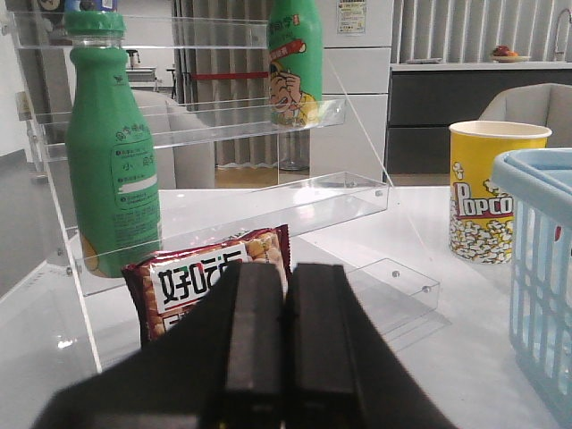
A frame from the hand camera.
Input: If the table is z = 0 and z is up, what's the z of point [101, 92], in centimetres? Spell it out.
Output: Twenty-five centimetres.
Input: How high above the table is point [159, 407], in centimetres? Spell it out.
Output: Twenty-two centimetres.
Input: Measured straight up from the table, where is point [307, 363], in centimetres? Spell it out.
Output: Twenty-two centimetres.
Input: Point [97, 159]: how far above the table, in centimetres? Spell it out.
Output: Twenty centimetres.
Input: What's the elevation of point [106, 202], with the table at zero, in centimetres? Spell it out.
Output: Seventeen centimetres.
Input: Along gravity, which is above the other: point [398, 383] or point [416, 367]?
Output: Point [398, 383].
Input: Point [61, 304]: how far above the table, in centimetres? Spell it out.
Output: Zero centimetres.
